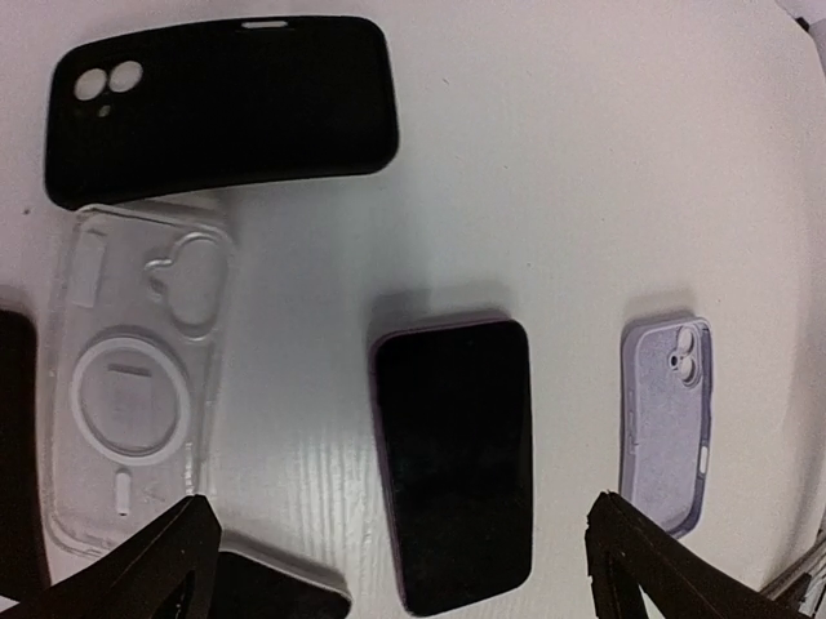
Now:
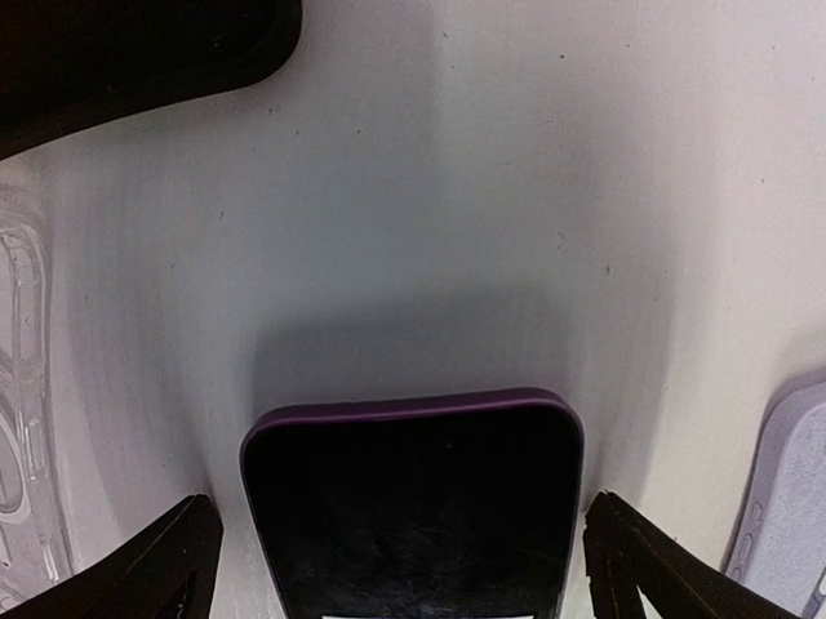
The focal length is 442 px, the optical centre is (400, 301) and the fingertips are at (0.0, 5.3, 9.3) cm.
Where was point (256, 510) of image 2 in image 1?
[376, 389]
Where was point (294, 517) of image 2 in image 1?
[398, 391]
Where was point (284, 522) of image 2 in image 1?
[392, 395]
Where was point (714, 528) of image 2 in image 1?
[608, 407]
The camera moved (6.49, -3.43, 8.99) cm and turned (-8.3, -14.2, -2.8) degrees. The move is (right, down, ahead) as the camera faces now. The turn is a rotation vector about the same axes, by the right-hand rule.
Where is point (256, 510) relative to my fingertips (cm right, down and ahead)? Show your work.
Same point in image 1: (376, 389)
Lens distortion: too large to triangulate
Estimated depth ≈ 8.4 cm
Right of the camera ≈ -3.1 cm
Down from the camera ≈ 4.5 cm
From the fingertips = (right, down, depth) - fingertips = (-3.1, 4.5, 8.4) - (0.0, 5.3, 9.3) = (-3.1, -0.8, -0.9) cm
Is that point where the fingertips would close? maybe
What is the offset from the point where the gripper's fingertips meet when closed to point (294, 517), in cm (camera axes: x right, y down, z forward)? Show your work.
Same point in image 1: (398, 391)
Lens distortion: significant, but it mostly cancels in the depth
Corrected for the turn = (398, 391) rotated by (8.3, 14.2, 2.8) degrees = (506, 330)
Shift in x = 506 - 294 = 212 px
Pixels from centre = 506 - 400 = 106 px
Depth = (focal length · move right - pixels from centre · move ahead) / shift = (442 · 6.49 - 106 · 8.99) / 212 = (2868.58 - 952.94) / 212 = 1915.64 / 212 = 9.0 cm
Right of the camera ≈ -2.4 cm
Down from the camera ≈ 4.9 cm
From the fingertips = (right, down, depth) - fingertips = (-2.4, 4.9, 9.0) - (0.0, 5.3, 9.3) = (-2.4, -0.4, -0.3) cm
Is that point where the fingertips would close? maybe
